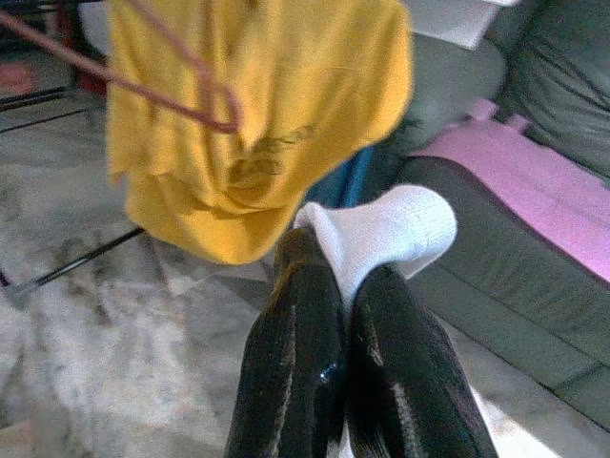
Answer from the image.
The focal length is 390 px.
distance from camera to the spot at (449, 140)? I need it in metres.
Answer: 0.786 metres
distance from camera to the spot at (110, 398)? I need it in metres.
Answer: 0.712 metres
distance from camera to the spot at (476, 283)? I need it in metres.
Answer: 0.803 metres
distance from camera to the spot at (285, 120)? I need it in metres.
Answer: 0.535 metres
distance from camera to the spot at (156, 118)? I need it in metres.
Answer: 0.522 metres
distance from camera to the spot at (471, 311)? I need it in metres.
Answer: 0.861 metres
